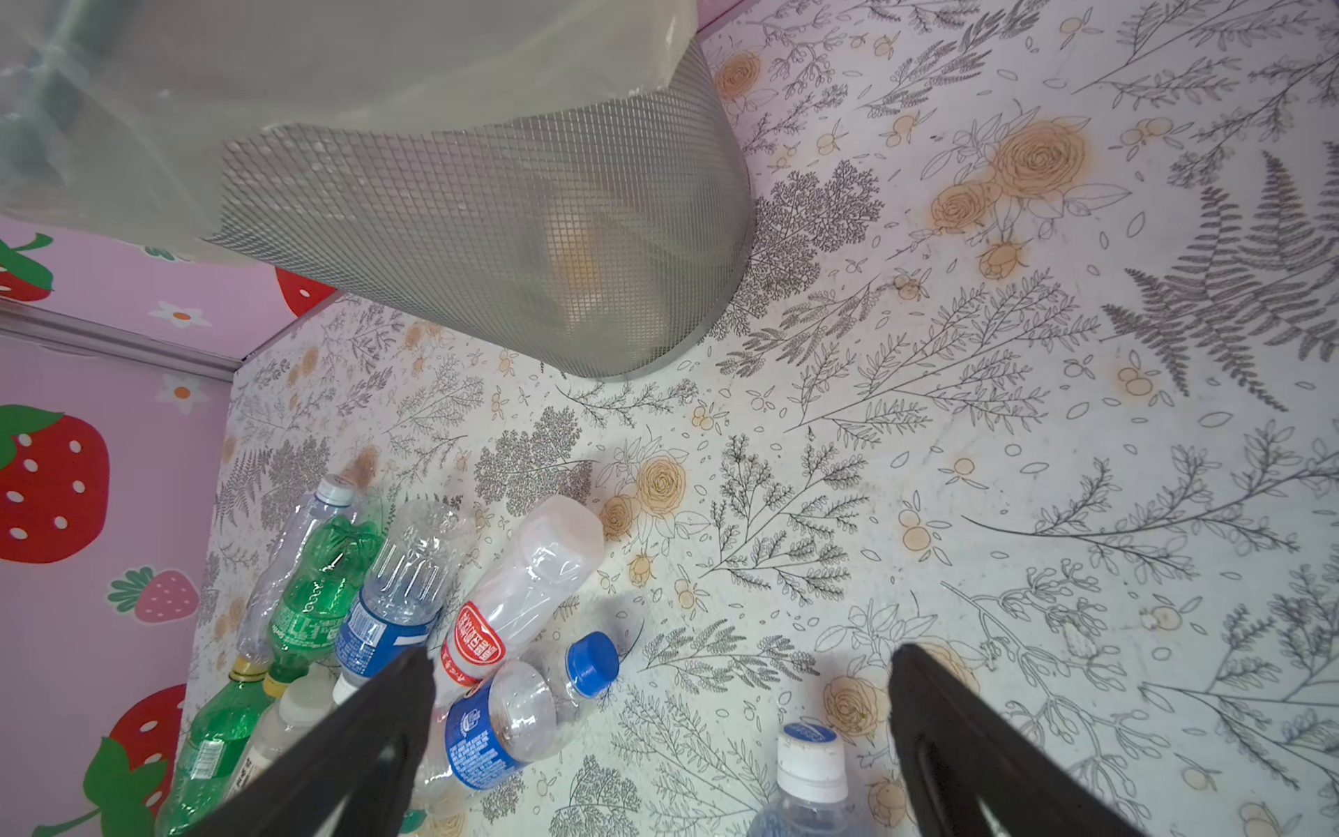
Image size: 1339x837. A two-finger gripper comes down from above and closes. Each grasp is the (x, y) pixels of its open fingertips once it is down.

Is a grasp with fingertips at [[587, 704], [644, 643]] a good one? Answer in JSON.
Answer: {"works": true}

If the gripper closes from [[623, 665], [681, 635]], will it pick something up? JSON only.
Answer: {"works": false, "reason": "finger_hits_object"}

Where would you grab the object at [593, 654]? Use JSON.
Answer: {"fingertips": [[596, 712], [620, 605]]}

